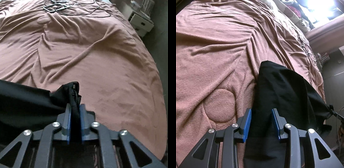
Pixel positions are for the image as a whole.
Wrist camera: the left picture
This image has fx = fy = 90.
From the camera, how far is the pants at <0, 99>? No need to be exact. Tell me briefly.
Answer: 12 centimetres from the camera.
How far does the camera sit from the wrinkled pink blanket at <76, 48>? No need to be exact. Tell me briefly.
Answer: Looks like 27 centimetres.
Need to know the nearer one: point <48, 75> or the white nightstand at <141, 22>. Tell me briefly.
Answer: I'd say point <48, 75>.
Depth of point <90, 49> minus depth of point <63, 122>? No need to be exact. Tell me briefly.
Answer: By about 20 centimetres.
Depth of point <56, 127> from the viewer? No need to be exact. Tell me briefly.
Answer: About 7 centimetres from the camera.
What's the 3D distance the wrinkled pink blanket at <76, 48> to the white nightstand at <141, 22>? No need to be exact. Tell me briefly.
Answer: About 120 centimetres.
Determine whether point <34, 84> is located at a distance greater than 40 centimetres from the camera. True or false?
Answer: false
